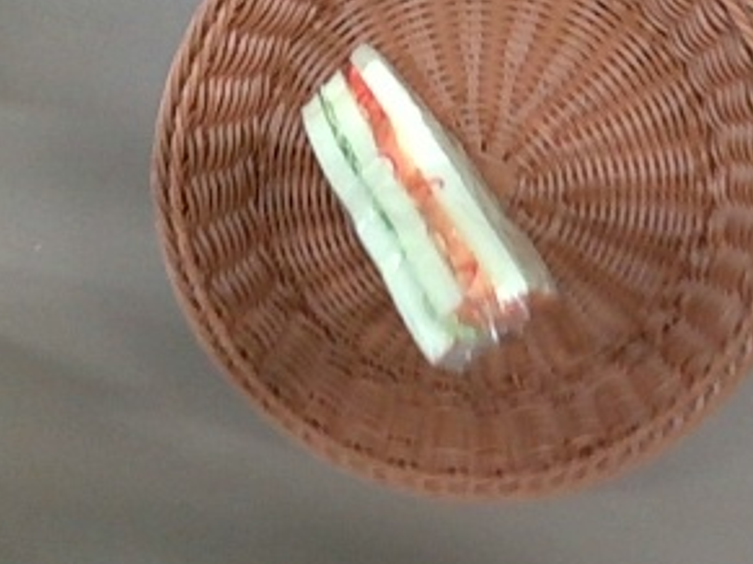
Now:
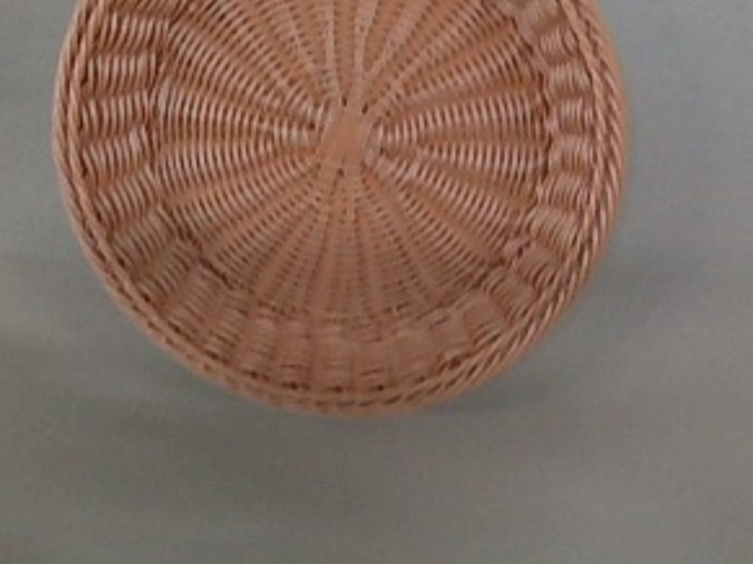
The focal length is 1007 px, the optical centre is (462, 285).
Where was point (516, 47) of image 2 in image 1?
[685, 96]
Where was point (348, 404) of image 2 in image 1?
[461, 488]
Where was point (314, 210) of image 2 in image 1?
hidden
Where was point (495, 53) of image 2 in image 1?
[660, 101]
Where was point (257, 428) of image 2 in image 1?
[348, 492]
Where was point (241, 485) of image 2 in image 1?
[325, 551]
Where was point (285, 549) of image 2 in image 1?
out of view
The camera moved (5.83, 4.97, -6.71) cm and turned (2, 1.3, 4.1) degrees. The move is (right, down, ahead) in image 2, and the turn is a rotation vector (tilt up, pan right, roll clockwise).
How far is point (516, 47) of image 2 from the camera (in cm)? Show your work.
Same point in image 1: (685, 96)
Lens distortion: small
With the camera's turn undone = (685, 96) rotated by (-2, -1.3, -4.1) degrees = (647, 118)
Disparity in x = 647 − 516 = 131 px
Pixels from centre = 647 − 462 = 185 px
Depth = (focal length × move right − pixels from centre × move ahead) / disparity = (1007 × 5.83 − 185 × (-6.71)) / 131 = (5870.81 − (-1241.35)) / 131 = 7112.16 / 131 = 54.3 cm
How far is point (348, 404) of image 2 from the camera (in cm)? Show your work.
Same point in image 1: (461, 488)
Lens distortion: small
With the camera's turn undone = (461, 488) rotated by (-2, -1.3, -4.1) degrees = (454, 525)
Disparity in y = 525 − 404 = 121 px
Pixels from centre = 525 − 285 = 240 px
Depth = (focal length × move down − pixels from centre × move ahead) / disparity = (1007 × 4.97 − 240 × (-6.71)) / 121 = (5004.79 − (-1610.4)) / 121 = 6615.19 / 121 = 54.7 cm
